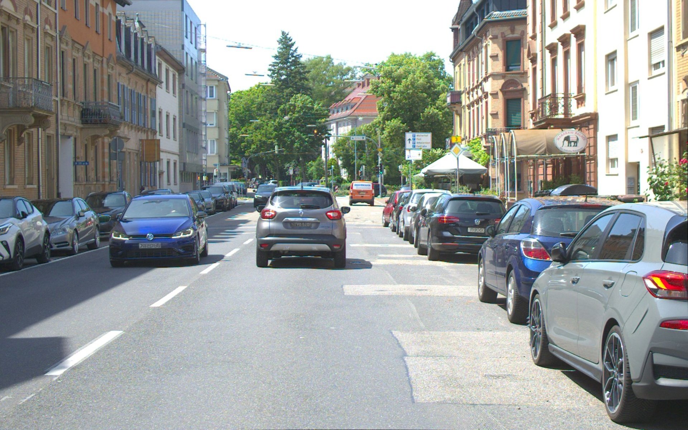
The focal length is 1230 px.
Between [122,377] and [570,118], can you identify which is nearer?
[122,377]

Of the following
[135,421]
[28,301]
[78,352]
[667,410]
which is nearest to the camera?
[667,410]

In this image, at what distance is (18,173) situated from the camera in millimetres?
40359

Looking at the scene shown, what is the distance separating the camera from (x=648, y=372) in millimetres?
7534

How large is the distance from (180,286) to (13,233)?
21.1 ft

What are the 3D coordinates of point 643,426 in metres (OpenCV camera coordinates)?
(1.91, 1.36, 7.79)

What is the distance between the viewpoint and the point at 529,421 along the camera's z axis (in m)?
8.35

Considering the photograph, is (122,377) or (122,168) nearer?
(122,377)

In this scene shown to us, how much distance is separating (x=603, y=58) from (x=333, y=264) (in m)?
21.0

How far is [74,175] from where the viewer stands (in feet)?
163

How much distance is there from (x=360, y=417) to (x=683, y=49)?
2639 centimetres

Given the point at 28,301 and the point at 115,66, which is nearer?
the point at 28,301

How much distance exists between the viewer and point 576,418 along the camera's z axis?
8.62 meters

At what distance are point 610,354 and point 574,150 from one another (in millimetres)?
35943

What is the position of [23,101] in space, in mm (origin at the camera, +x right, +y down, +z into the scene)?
(-10590, -3609, 40898)

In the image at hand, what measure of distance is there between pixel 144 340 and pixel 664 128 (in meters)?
25.5

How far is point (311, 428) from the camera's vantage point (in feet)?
26.0

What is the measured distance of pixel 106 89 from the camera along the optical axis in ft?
185

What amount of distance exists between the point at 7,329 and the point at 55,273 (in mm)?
10275

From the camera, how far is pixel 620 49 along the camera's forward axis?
40910mm

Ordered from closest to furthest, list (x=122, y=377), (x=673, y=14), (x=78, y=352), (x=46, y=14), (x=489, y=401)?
(x=489, y=401) < (x=122, y=377) < (x=78, y=352) < (x=673, y=14) < (x=46, y=14)

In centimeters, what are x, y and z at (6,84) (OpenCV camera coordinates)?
(-1042, -390, 3818)

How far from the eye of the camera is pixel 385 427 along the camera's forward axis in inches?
317
